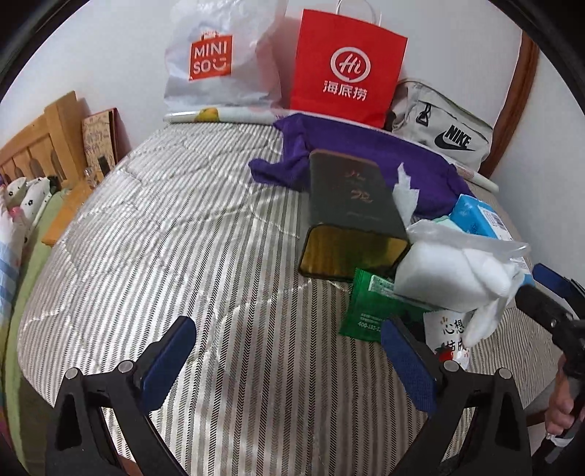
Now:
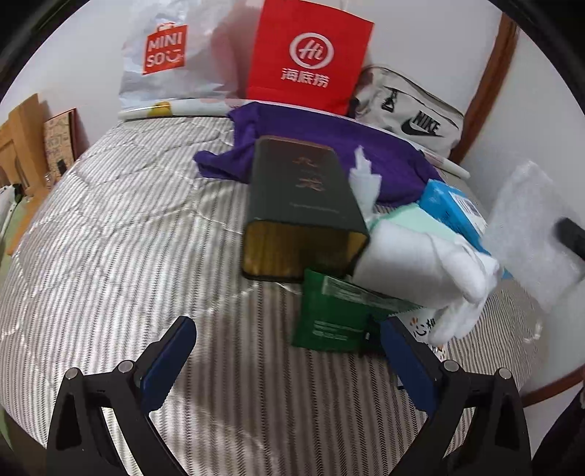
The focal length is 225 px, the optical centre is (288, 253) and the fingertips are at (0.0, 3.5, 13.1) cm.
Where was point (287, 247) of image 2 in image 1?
[337, 250]
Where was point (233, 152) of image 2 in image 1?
[287, 162]
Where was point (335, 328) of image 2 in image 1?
[377, 321]
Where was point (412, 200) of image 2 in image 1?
[445, 213]
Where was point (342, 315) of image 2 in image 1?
[384, 309]
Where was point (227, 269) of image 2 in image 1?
[284, 266]
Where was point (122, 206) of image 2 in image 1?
[179, 204]
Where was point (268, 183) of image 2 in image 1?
[323, 193]
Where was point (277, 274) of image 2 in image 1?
[328, 273]
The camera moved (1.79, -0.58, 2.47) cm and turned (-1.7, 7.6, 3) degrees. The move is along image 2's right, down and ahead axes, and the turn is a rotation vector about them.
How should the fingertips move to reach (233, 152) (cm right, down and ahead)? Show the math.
In image 1: (287, 162)
Lens distortion: too large to triangulate
Depth ≈ 20.7 cm
Right of the camera ≈ -5.6 cm
Down from the camera ≈ -10.2 cm
From the fingertips = (right, down, depth) − fingertips = (-5.6, -10.2, 20.7) − (0.0, 3.5, 13.1) = (-5.6, -13.7, 7.6) cm
Between the fingers? no
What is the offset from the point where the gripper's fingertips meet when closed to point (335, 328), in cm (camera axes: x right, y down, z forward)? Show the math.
In image 1: (377, 321)
Lens distortion: too large to triangulate
Depth ≈ 14.8 cm
Right of the camera ≈ 3.2 cm
Down from the camera ≈ 5.2 cm
From the fingertips = (right, down, depth) − fingertips = (3.2, 5.2, 14.8) − (0.0, 3.5, 13.1) = (3.2, 1.7, 1.7) cm
Between the fingers? no
